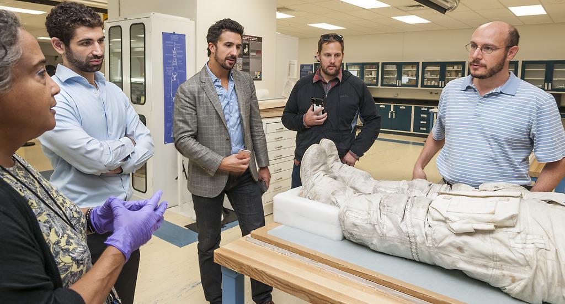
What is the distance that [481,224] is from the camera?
1.16m

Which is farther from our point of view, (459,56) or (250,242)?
(459,56)

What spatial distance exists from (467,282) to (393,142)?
806 centimetres

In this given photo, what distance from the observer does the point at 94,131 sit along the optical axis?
1585mm

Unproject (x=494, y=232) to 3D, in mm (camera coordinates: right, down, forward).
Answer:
(643, 246, 1148)

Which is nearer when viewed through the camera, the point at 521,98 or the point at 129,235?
the point at 129,235

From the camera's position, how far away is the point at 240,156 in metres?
2.03

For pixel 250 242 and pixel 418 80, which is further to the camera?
pixel 418 80

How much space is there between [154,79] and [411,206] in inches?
123

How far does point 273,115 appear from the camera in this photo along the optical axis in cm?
386

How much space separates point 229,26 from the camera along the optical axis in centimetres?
207

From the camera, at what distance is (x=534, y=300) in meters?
1.05

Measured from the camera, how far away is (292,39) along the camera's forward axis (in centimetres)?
535

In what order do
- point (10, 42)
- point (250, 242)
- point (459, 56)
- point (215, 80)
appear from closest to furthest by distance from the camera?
1. point (10, 42)
2. point (250, 242)
3. point (215, 80)
4. point (459, 56)

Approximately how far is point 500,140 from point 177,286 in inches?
82.7

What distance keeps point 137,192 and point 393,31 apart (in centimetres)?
870

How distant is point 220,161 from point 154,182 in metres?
2.21

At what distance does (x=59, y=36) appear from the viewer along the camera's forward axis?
5.05 ft

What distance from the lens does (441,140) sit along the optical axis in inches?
90.3

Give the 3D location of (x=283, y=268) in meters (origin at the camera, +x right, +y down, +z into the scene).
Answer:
(0.00, 0.39, 1.25)

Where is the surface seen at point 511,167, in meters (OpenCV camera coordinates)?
(1.11, 0.07, 1.82)

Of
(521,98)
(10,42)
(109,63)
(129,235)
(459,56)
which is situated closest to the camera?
(10,42)

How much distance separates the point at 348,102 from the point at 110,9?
3.72 m
